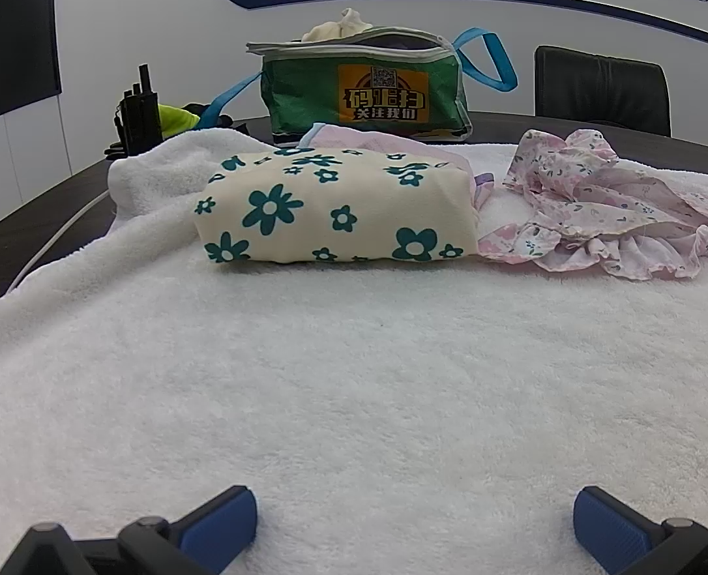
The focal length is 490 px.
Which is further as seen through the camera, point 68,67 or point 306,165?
point 68,67

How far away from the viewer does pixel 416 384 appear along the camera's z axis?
0.194 meters

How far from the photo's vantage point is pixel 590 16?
2023 millimetres

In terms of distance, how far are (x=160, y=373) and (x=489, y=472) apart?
153 mm

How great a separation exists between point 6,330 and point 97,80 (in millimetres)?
2536

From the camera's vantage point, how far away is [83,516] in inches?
5.62

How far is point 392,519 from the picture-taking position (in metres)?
0.138

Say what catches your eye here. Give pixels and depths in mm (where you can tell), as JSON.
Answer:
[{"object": "white towel", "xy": [418, 377], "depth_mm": 198}, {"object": "black radio", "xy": [139, 113], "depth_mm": 647}, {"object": "dark table", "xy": [616, 136]}, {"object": "green bag", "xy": [362, 90], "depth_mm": 615}, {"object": "pink floral garment", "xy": [678, 214]}]

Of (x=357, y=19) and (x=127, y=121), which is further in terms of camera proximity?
(x=357, y=19)

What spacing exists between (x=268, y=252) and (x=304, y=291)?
0.123ft

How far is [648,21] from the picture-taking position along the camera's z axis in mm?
1952

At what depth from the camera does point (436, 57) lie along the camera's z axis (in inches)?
22.74

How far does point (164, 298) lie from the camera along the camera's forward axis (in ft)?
0.912

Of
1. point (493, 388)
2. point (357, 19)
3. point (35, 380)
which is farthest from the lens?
point (357, 19)

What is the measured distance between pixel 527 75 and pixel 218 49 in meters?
1.626

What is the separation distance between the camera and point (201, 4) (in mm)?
2260

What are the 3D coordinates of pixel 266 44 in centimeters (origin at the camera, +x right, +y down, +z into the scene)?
(-12.5, -33.4, 59.9)

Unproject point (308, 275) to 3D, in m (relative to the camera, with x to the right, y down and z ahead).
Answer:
(-0.027, -0.007, 0.285)
